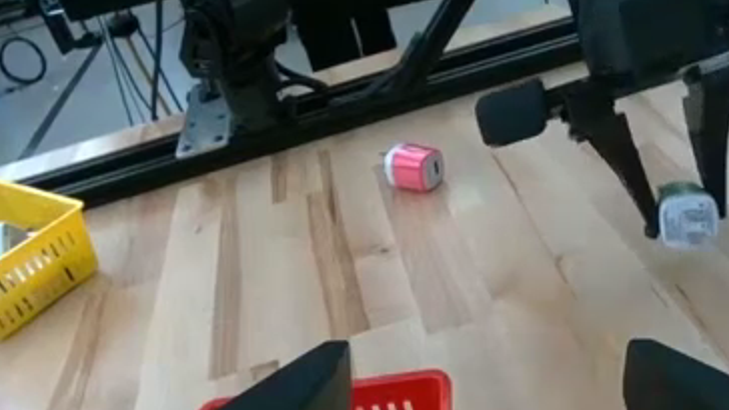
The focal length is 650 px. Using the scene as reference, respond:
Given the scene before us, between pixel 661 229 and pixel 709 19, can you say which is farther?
pixel 661 229

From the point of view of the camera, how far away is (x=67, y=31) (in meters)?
0.985

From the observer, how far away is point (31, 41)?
4613 mm

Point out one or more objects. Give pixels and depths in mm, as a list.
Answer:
- block (685, 217): 320 mm

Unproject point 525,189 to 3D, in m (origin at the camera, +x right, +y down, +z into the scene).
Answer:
(0.115, -0.011, 0.455)

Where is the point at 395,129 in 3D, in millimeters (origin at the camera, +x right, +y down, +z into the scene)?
(29, -67, 585)

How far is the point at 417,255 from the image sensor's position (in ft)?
1.394

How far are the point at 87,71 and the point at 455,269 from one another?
4.141m

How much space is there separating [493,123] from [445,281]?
0.108 metres

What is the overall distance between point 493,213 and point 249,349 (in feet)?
0.601

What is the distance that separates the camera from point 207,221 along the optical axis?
1.773 ft

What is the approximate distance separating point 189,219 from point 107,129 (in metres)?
2.936

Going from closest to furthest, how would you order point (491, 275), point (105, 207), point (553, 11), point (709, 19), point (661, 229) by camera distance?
1. point (709, 19)
2. point (661, 229)
3. point (491, 275)
4. point (105, 207)
5. point (553, 11)

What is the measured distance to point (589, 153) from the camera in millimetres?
469

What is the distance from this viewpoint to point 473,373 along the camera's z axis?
1.078 feet

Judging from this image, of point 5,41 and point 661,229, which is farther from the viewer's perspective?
point 5,41

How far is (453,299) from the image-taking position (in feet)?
1.245

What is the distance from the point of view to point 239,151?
61.0cm
